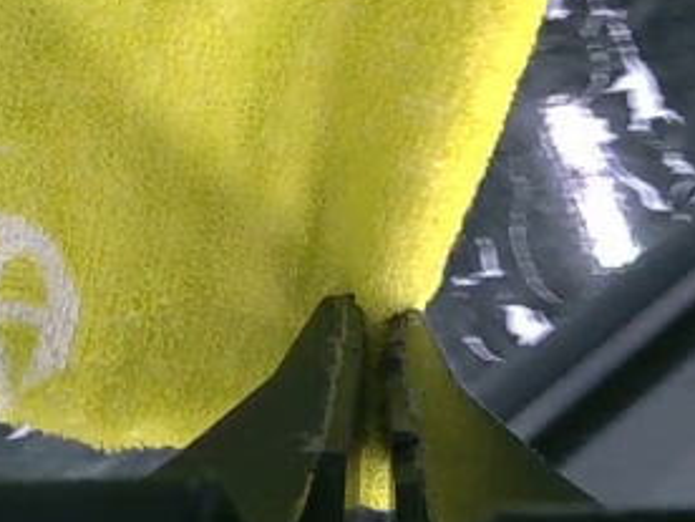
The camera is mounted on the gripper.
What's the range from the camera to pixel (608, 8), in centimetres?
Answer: 19.3
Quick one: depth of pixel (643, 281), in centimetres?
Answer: 23.8
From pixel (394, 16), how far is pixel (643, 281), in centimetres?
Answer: 12.5
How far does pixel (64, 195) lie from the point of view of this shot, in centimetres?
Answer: 14.6
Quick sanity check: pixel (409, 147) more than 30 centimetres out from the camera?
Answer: No.
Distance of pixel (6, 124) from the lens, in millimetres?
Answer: 141
